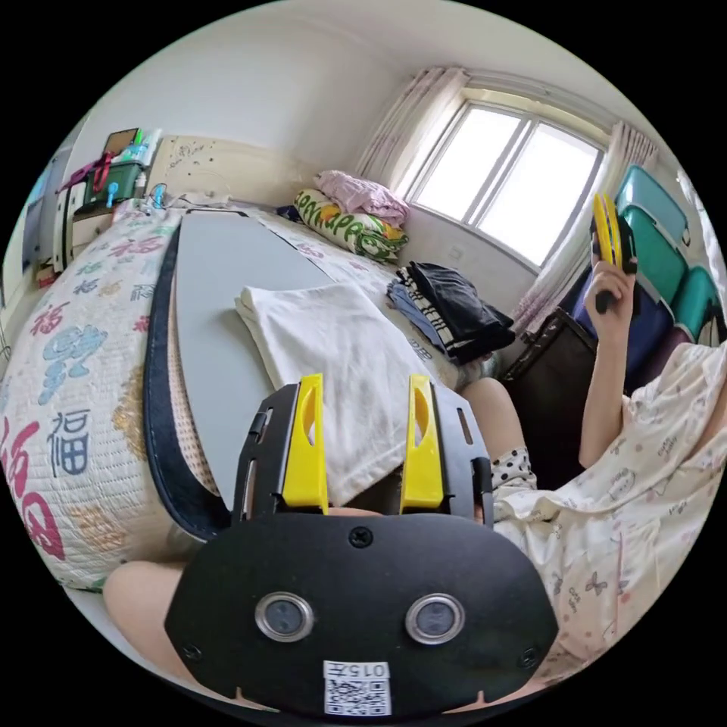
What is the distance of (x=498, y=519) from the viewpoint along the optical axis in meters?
0.30

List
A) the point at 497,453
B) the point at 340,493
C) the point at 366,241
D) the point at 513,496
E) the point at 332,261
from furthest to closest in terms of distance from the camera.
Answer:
the point at 366,241 > the point at 332,261 > the point at 497,453 > the point at 513,496 > the point at 340,493

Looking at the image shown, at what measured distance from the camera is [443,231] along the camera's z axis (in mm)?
1595

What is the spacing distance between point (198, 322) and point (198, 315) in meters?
0.03

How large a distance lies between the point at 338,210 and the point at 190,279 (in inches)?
62.99

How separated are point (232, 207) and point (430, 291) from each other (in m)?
2.01

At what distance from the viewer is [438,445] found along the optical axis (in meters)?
0.08

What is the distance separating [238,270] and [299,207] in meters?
1.86

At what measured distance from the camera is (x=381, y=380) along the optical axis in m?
0.38

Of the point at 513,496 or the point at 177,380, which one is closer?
the point at 177,380

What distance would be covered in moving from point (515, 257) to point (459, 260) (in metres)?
0.48

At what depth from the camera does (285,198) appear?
1.89 m

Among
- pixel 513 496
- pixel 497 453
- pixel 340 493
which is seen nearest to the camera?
pixel 340 493

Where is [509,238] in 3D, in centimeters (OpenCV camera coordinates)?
(129.6, -118.7, 143.8)

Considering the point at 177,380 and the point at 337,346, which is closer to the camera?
the point at 177,380

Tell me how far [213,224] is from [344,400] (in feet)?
4.14

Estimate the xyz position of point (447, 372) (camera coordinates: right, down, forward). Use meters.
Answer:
(0.271, 0.008, 0.678)

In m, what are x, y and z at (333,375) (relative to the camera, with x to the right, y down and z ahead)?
(-0.053, 0.008, 0.347)

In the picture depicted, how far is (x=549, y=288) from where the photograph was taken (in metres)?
0.99

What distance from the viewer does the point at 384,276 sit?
4.355ft

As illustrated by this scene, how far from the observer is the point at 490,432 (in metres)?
0.55

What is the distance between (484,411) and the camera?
611 mm

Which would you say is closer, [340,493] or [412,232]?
[340,493]
